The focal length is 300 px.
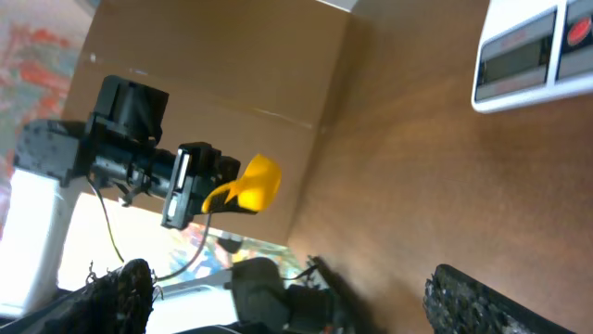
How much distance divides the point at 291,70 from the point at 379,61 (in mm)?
468

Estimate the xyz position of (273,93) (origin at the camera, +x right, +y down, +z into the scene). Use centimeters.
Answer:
(-6.5, -23.7, 97.7)

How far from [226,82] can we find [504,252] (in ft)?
2.918

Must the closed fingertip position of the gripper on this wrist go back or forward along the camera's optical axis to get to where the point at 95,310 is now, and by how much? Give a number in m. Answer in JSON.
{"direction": "back", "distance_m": 0.026}

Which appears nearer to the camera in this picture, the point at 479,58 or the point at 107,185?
the point at 479,58

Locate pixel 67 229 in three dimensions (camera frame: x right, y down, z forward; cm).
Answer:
(-28.3, 7.9, 37.2)

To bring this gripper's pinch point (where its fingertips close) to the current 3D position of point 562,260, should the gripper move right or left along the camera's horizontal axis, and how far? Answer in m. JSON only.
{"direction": "right", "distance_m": 0.163}

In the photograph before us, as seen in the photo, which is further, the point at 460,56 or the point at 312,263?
the point at 312,263

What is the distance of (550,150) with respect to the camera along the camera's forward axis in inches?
7.99

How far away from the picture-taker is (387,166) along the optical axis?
1.419 feet

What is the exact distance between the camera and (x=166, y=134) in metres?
0.938

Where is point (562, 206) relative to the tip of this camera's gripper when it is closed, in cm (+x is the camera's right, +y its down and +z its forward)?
(17.0, -1.0, 9.3)

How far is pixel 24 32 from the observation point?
1602 millimetres

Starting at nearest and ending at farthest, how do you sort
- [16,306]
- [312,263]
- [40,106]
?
[16,306], [312,263], [40,106]

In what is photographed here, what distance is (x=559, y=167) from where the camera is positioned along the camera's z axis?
195 mm

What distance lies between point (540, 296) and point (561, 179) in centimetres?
7.6

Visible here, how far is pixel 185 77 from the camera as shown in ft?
3.095

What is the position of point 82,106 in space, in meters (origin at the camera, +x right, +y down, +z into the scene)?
(-0.644, -0.184, 0.910)

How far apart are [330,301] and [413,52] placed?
380mm

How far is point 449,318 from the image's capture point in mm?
84

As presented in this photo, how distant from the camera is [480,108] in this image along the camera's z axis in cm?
26.5

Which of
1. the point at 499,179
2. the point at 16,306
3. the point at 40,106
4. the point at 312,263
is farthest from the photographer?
the point at 40,106

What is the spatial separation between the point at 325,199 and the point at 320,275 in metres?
0.194

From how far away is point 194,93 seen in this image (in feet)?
3.104

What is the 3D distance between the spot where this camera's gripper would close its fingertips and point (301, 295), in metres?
0.361

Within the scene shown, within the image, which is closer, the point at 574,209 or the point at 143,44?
the point at 574,209

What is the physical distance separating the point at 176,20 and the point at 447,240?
3.247ft
